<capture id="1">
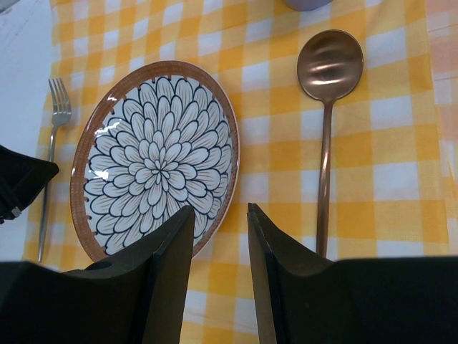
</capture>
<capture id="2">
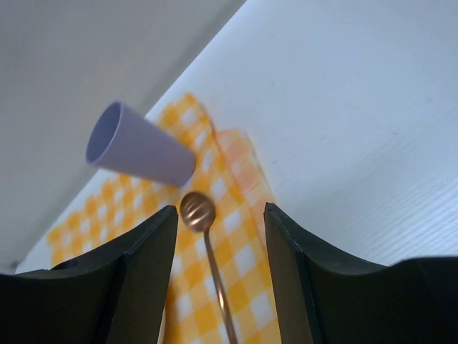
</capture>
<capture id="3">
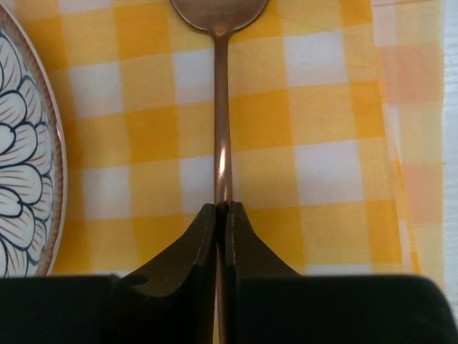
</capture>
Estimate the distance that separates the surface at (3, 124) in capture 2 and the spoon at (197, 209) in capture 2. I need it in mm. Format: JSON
{"value_mm": 452}
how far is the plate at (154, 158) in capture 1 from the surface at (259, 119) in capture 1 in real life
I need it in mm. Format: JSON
{"value_mm": 118}
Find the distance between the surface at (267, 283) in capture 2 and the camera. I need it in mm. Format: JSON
{"value_mm": 258}
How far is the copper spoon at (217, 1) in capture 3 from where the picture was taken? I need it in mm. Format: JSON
{"value_mm": 151}
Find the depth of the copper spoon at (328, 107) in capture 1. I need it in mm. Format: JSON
{"value_mm": 219}
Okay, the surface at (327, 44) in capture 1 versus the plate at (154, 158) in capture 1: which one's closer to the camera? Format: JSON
{"value": "surface at (327, 44) in capture 1"}
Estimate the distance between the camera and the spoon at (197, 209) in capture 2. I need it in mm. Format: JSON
{"value_mm": 347}
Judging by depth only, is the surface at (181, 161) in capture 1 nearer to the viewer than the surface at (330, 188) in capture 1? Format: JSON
{"value": false}
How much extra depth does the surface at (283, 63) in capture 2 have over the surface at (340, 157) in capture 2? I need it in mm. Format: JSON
{"value_mm": 104}
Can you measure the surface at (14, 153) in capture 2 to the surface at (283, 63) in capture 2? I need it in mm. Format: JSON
{"value_mm": 567}
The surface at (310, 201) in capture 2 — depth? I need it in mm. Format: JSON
{"value_mm": 272}
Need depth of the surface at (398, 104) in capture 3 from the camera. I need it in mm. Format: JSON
{"value_mm": 148}
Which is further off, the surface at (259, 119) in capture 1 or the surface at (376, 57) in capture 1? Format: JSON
{"value": "surface at (259, 119) in capture 1"}
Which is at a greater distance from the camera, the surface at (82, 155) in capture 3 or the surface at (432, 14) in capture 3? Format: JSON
{"value": "surface at (82, 155) in capture 3"}
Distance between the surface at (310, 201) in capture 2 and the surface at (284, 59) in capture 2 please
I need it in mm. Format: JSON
{"value_mm": 204}
